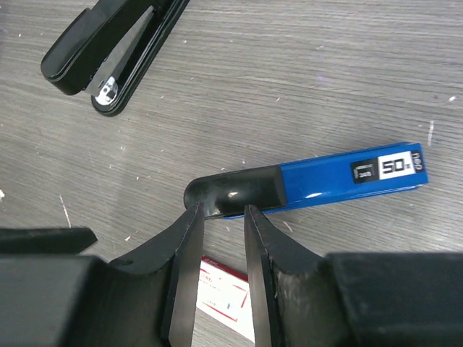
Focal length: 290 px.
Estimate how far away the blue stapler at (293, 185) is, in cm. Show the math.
True span ≈ 14.2 cm
Opposite edges: (184, 204), (424, 163)
Span in pixels = √((424 - 184)² + (204 - 163)²) = 243 px
Depth = focal length × true span / span in pixels = 290 × 14.2 / 243 = 16.9 cm
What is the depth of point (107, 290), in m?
0.039
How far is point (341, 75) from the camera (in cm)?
20.6
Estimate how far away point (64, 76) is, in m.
0.213
